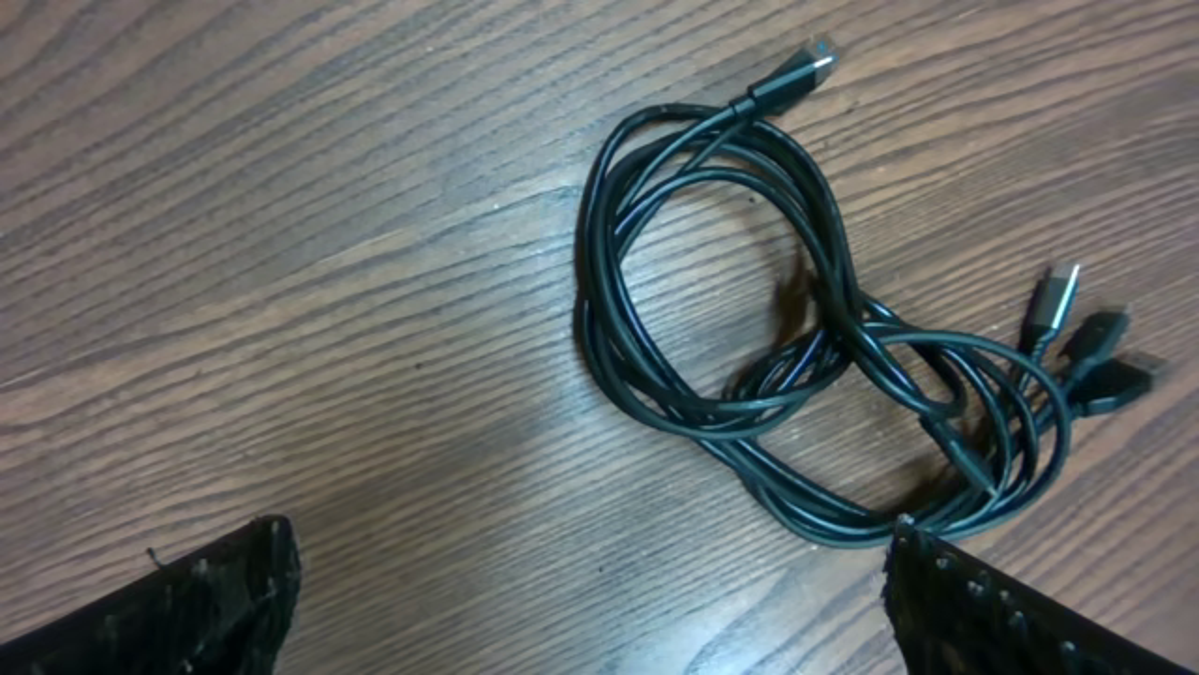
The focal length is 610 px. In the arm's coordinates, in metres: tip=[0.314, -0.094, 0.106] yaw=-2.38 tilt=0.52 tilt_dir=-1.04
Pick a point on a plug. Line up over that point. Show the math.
Plug: at (1121, 377)
Going straight down, the gripper lands at: (553, 452)
Offset right in the image ≈ 0.216 m
Offset up in the image ≈ 0.028 m
Image right, in the arm's axes = (cos(yaw), sin(yaw)) = (cos(-2.38), sin(-2.38)) = (-0.724, -0.690)
Image up, in the arm's axes = (-sin(yaw), cos(yaw)) = (0.690, -0.724)
Move = offset right * image right + offset up * image up = 0.216 * (-0.724, -0.690) + 0.028 * (0.690, -0.724) = (-0.137, -0.169) m
Goal = tip + move = (0.314, -0.094) + (-0.137, -0.169) = (0.177, -0.263) m
Distance to move = sqrt((-0.137)^2 + (-0.169)^2) = 0.218 m
Lined up already (within 0.02 m)? 0.218 >= 0.02, so no
